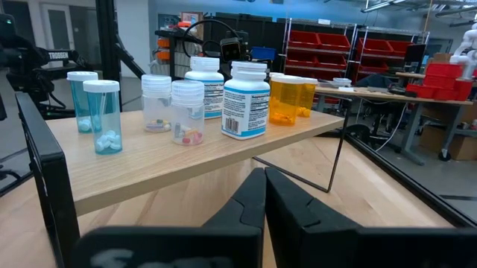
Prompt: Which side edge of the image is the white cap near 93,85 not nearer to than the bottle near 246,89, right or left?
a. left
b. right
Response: b.

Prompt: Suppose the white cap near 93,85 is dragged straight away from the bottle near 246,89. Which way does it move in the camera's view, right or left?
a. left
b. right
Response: a.

